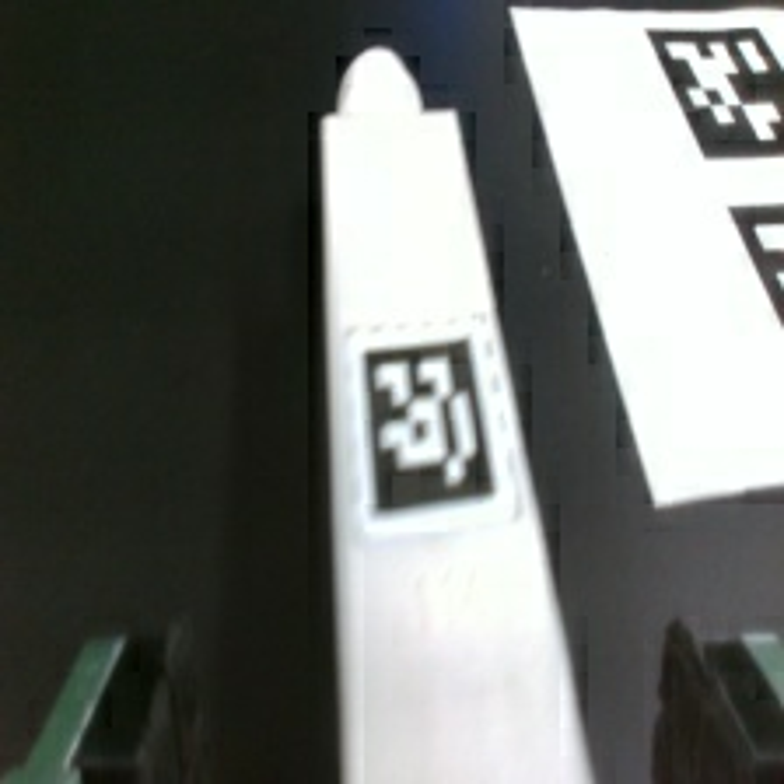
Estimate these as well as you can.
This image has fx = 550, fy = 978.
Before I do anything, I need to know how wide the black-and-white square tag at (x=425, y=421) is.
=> roughly 1.8 cm
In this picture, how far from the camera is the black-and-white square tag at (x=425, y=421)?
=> roughly 9.3 cm
